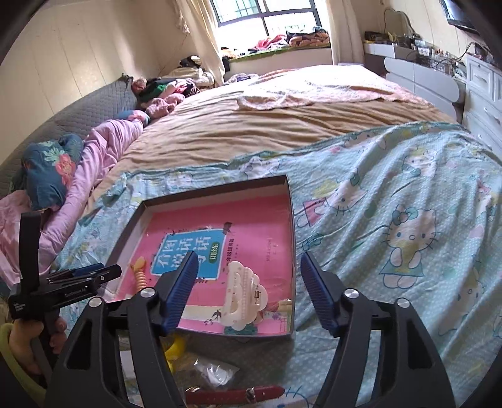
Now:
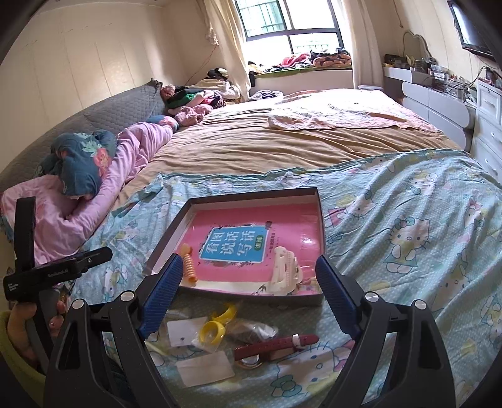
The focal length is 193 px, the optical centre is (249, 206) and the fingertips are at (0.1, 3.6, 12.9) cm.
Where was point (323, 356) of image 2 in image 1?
[293, 405]
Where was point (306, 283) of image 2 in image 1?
[272, 309]
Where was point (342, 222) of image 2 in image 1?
[322, 219]
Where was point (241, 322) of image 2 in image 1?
[191, 360]
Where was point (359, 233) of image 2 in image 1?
[345, 234]
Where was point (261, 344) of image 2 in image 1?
[210, 394]
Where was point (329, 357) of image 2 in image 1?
[302, 404]
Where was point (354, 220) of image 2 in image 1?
[337, 215]
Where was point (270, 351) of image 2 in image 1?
[220, 403]
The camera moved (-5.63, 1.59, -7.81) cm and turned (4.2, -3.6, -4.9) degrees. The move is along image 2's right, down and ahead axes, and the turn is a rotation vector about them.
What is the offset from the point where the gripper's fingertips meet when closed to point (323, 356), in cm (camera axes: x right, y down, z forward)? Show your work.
Match in image 1: (293, 405)
Lens distortion: too large to triangulate
Depth by eye ≈ 16.2 cm
Right of the camera ≈ 8.6 cm
Down from the camera ≈ 17.6 cm
Offset = (right, down, depth) − fingertips = (8.6, 17.6, 16.2) − (0.1, 3.6, 12.9) = (8.5, 14.0, 3.3) cm
Between the fingers? no
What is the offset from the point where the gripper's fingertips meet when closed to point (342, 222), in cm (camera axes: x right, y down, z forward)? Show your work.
Match in image 1: (322, 219)
Lens distortion: small
Corrected for the turn = (322, 219) rotated by (-4.2, 3.6, 4.9) degrees = (335, 241)
Shift in y = 241 − 222 = 19 px
Pixels from centre = 241 − 206 = 35 px
Depth = (focal length × move down − pixels from centre × move ahead) / shift = (193 × 1.59 − 35 × (-7.81)) / 19 = (306.87 − (-273.35)) / 19 = 580.22 / 19 = 30.5 cm
Right of the camera ≈ 16.2 cm
Down from the camera ≈ 2.7 cm
Offset = (right, down, depth) − fingertips = (16.2, 2.7, 30.5) − (0.1, 3.6, 12.9) = (16.1, -0.9, 17.6) cm
Between the fingers? no
